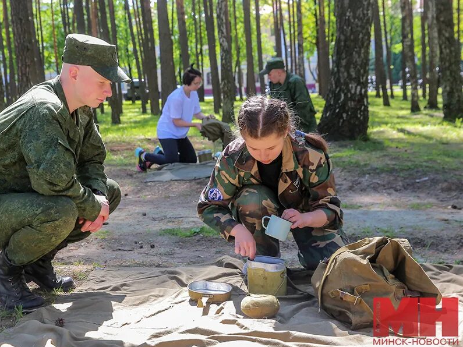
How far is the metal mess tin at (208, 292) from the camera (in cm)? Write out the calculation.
Edges: (187, 290), (232, 290)
True size ≈ 27.3 cm
Size in the image = 232 − 187 = 45 px
Focal length ≈ 560 px
Depth = focal length × true size / size in the image = 560 × 27.3 / 45 = 339.7 cm
